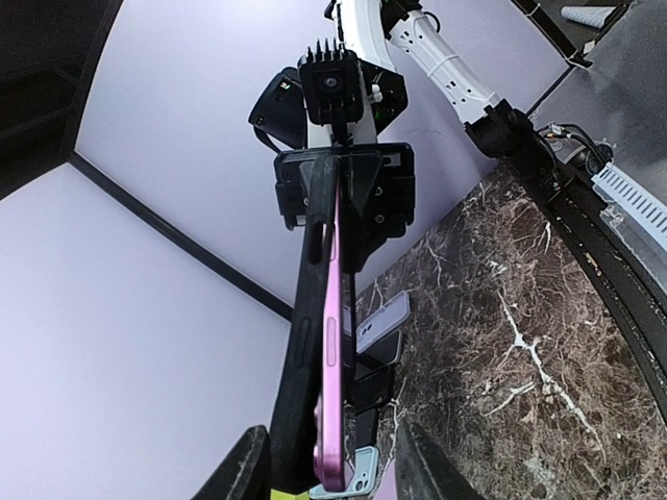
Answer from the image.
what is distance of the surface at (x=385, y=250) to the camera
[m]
0.905 m

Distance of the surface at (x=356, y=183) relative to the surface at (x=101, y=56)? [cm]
93.6 cm

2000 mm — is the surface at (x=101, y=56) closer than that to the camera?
yes

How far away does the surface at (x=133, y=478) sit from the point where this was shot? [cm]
52.6 cm

